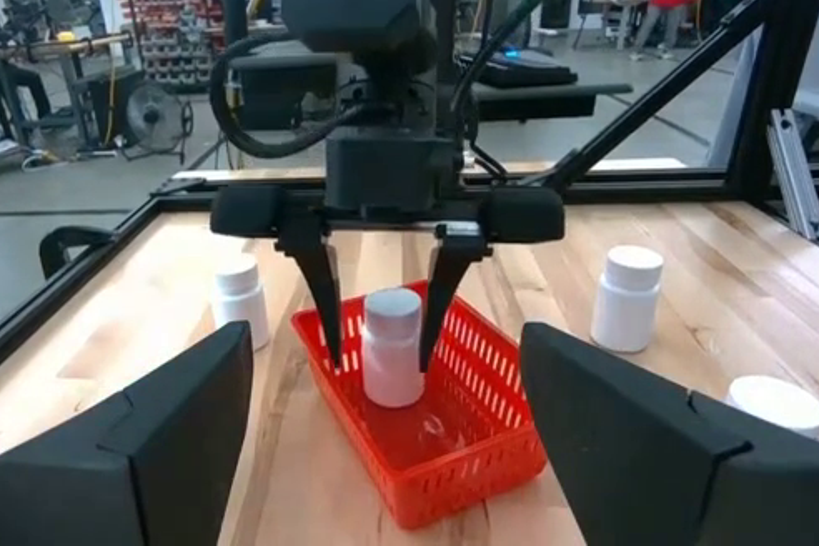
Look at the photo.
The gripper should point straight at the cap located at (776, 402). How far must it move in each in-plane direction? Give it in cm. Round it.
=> 19 cm right and 9 cm down, then it's aligned.
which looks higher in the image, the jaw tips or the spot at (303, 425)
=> The jaw tips are higher in the image.
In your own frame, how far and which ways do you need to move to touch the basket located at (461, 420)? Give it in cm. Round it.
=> I'd say 7 cm right, 16 cm down and 19 cm forward.
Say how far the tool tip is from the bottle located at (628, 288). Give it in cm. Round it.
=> The gap is 32 cm.
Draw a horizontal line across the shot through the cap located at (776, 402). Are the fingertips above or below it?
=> The fingertips appear above the cap located at (776, 402) in the shot.
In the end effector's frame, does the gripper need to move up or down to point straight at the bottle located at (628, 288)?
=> For pointing at the bottle located at (628, 288), the required vertical shift in the gripper's own frame is down.
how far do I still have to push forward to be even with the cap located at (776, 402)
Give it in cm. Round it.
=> 11 cm.
